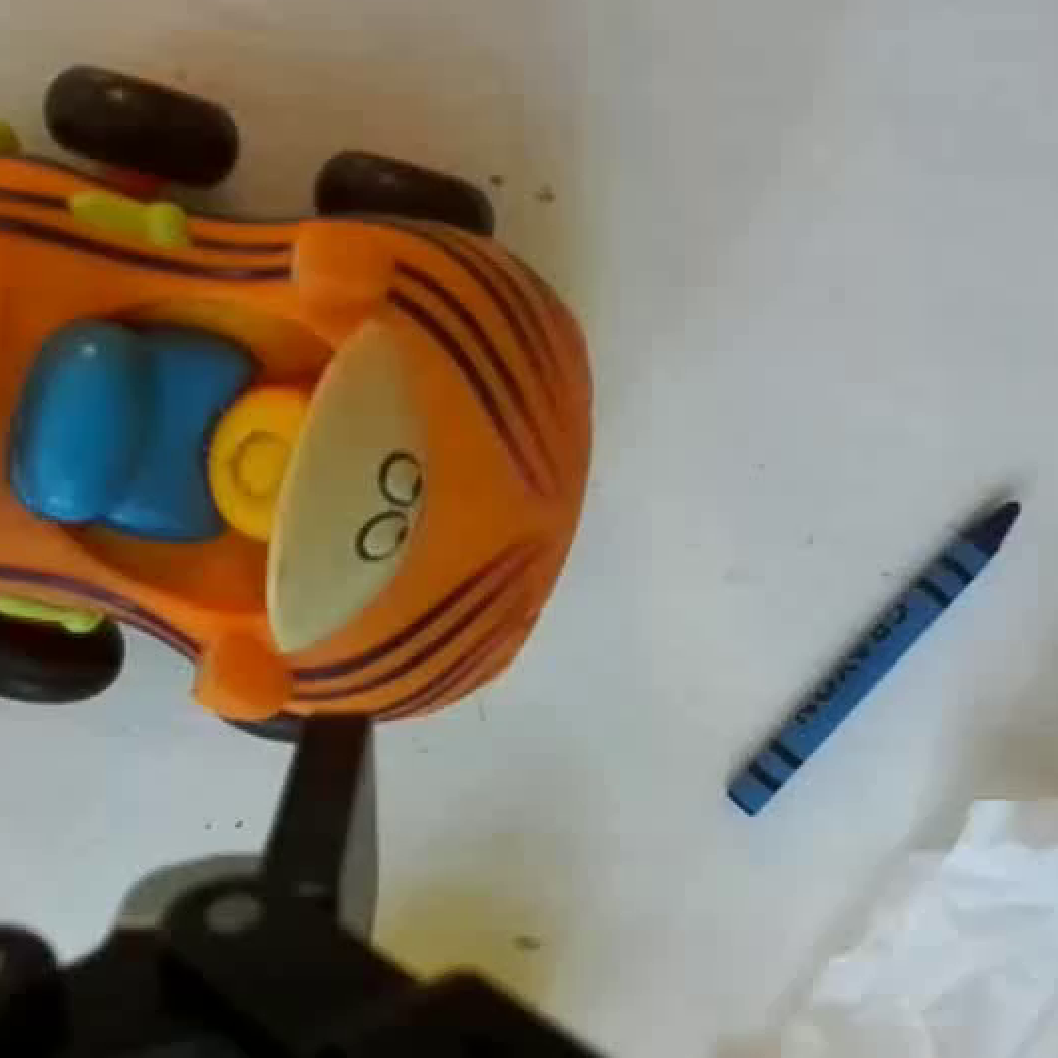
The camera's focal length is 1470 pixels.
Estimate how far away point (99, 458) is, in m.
0.196
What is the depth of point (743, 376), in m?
0.279
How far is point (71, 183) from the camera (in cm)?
19.8
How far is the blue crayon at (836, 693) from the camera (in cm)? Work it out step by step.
Real size ≈ 8.5 cm
Endpoints: (735, 806), (1014, 498)
Apparent size = √((1014 - 735)² + (806 - 498)²) = 416 px
Depth = focal length · real size / apparent size = 1470 · 8.5 / 416 = 30.0 cm
